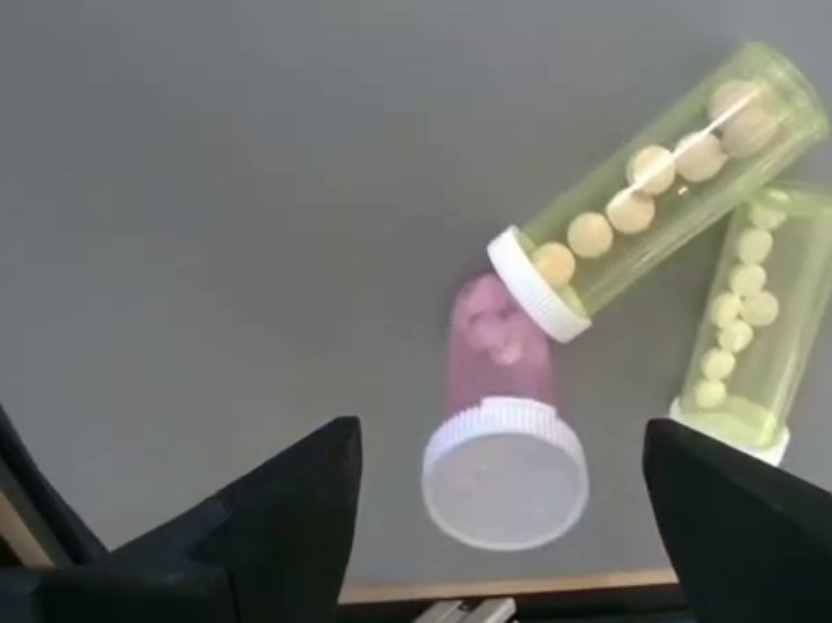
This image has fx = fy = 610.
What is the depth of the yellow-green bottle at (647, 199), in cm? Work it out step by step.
True size ≈ 6.7 cm
Edge pixels: (518, 300), (804, 79)
Apparent size = √((804 - 518)² + (300 - 79)²) = 361 px
Depth = focal length × true size / apparent size = 610 × 6.7 / 361 = 11.3 cm
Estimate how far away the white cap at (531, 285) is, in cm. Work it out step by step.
True size ≈ 2.5 cm
Edge pixels: (495, 240), (573, 336)
Apparent size = √((573 - 495)² + (336 - 240)²) = 124 px
Depth = focal length × true size / apparent size = 610 × 2.5 / 124 = 12.3 cm
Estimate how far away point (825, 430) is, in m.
0.171
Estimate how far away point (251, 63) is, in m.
0.127
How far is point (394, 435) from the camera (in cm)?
17.6
